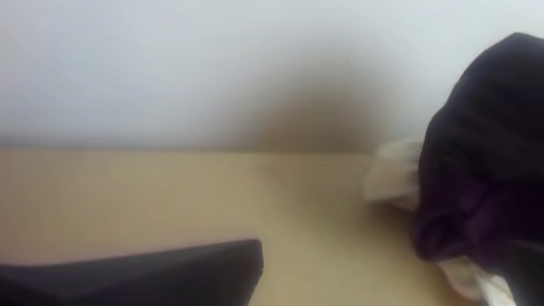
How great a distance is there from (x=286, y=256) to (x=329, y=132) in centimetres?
31.0

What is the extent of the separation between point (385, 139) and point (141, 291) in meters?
0.613

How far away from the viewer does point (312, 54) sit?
1.899ft

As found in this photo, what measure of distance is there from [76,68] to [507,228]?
659 mm

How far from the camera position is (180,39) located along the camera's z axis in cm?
58.4

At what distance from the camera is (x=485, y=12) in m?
0.508

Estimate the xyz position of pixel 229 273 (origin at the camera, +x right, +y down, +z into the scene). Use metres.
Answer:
(-0.011, 0.028, 0.092)

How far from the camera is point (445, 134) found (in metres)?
0.283

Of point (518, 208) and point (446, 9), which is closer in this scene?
point (518, 208)

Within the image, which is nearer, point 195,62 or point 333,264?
point 333,264

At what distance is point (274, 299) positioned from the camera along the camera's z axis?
331 millimetres

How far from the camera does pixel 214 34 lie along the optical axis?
1.891ft

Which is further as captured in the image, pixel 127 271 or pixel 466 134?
pixel 466 134

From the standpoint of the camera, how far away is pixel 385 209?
0.421m

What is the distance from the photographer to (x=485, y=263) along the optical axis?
10.63 inches

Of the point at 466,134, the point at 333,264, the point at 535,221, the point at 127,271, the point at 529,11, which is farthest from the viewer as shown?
the point at 529,11

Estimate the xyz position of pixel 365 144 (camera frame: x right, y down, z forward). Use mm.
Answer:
(154, -14, 647)

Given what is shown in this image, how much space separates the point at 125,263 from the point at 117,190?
438 millimetres

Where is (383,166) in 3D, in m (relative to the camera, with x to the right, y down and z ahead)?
(0.113, 0.014, 0.397)

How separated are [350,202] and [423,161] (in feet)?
0.415

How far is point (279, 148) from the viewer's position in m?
0.666

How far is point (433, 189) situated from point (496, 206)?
0.049 m

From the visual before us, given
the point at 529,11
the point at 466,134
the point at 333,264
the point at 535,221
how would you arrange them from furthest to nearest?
1. the point at 529,11
2. the point at 333,264
3. the point at 466,134
4. the point at 535,221
